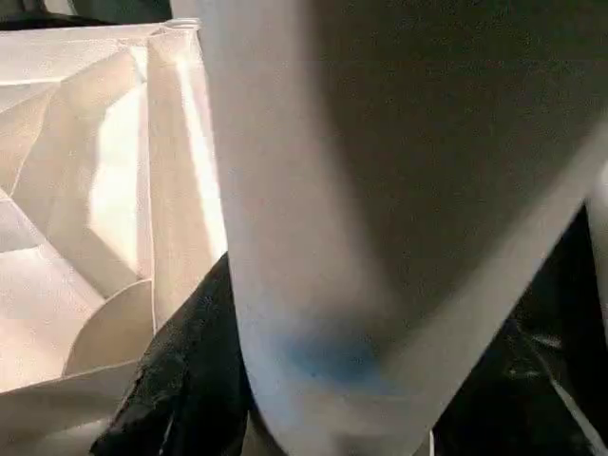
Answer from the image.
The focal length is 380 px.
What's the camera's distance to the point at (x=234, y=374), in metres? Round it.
The depth is 0.07 metres.
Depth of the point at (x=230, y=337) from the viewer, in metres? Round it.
Close to 0.07 metres.
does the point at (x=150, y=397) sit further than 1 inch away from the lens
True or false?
True
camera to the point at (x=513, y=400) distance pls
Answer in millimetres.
About 61 millimetres from the camera.
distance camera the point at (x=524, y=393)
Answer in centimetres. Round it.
It's roughly 6 centimetres from the lens.
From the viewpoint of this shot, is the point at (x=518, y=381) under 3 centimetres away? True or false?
False
